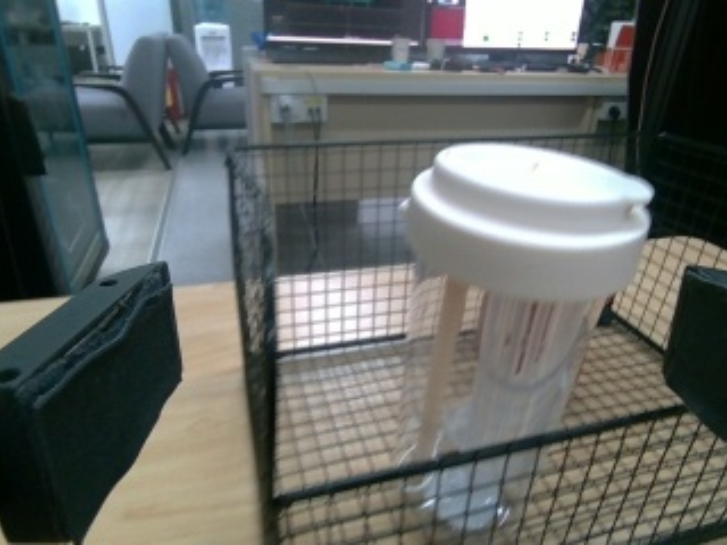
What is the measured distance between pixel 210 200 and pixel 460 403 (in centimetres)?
250.8

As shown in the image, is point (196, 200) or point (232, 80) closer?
point (196, 200)

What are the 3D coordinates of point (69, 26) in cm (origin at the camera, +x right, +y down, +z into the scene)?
(-229.1, -192.2, 384.5)

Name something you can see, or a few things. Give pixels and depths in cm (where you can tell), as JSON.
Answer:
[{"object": "lidded cup", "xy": [519, 307], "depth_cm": 16.4}, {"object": "basket mesh", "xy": [260, 341]}]

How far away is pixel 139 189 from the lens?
8.699 ft

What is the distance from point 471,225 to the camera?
15.6 centimetres

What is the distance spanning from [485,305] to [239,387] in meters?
0.226

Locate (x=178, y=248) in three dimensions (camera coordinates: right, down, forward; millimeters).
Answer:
(-757, -98, 2027)

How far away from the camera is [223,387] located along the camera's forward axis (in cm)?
34.3

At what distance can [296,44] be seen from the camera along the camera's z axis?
180.6 cm

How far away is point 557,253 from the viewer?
147mm

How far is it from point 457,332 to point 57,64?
1683mm

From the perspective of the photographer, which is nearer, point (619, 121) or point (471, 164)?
point (471, 164)

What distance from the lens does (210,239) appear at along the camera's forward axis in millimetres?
2117

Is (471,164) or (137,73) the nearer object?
(471,164)

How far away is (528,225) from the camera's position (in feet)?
0.508

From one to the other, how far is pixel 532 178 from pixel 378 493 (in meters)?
0.191

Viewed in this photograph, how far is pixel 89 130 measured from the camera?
2772 mm
